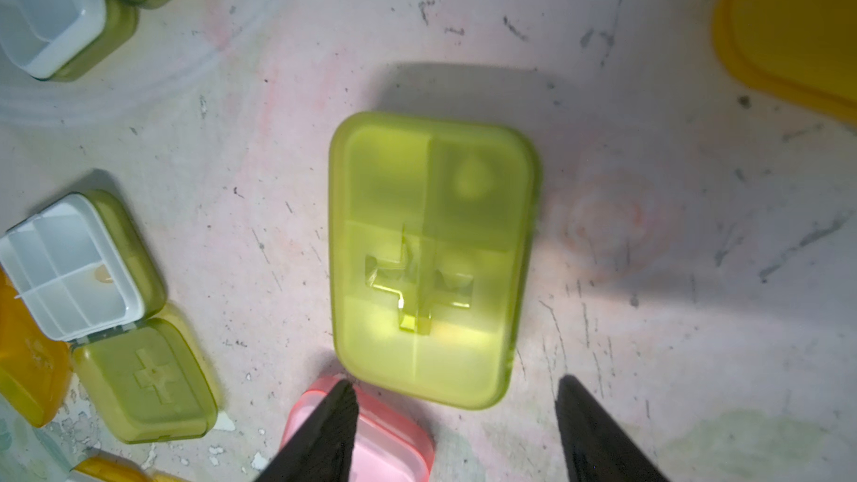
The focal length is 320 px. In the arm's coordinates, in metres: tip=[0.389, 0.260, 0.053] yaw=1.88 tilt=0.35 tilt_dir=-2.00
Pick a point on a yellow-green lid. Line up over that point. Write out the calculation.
Yellow-green lid: pixel (142, 379)
Where the gripper would land: (460, 360)
Gap right in the picture ~ -0.207 m
Gap up in the picture ~ -0.069 m
Picture right, in the arm's axes = (cos(yaw), sin(yaw)) = (cos(1.88), sin(1.88)) = (-0.304, 0.953)
Picture up, in the arm's axes = (-sin(yaw), cos(yaw)) = (-0.953, -0.304)
Move = gap right * picture right + gap up * picture up = -0.207 * (-0.304, 0.953) + (-0.069) * (-0.953, -0.304) = (0.129, -0.176) m
Goal = tip + move = (0.389, 0.260) + (0.129, -0.176) = (0.518, 0.084) m
Distance to move = sqrt(0.129**2 + (-0.176)**2) = 0.218 m
Lined up before the move (within 0.02 m)? 0.218 >= 0.02, so no
